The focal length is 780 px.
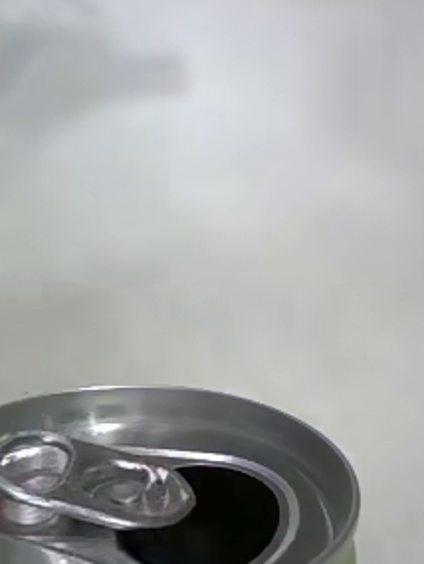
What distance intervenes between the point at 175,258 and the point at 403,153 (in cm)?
11.1

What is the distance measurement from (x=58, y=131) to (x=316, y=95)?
0.117m

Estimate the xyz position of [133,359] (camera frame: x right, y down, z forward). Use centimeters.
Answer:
(-2.7, 2.7, 26.7)

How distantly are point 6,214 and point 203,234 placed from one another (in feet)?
0.264

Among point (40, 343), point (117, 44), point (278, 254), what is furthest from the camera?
point (117, 44)

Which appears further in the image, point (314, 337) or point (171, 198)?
point (171, 198)

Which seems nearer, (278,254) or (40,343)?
(40,343)

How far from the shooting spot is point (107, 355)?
10.57 inches

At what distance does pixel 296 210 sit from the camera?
0.322 m

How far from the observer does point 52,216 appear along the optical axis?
31.9cm

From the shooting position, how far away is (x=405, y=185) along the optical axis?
33.3 cm

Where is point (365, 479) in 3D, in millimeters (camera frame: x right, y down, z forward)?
(46, 60, 235)

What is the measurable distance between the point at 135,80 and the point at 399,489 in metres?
0.240

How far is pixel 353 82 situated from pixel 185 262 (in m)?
0.139

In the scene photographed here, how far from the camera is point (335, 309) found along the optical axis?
0.285 meters

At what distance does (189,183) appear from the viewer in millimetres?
335

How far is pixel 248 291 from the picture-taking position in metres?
0.291

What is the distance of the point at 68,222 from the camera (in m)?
0.318

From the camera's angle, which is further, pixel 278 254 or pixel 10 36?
pixel 10 36

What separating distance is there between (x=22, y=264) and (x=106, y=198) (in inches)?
1.89

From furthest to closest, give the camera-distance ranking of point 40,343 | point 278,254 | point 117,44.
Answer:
point 117,44 > point 278,254 > point 40,343

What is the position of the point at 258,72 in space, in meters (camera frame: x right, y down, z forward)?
(0.021, -0.097, 0.393)

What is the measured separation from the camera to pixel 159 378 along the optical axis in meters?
0.261
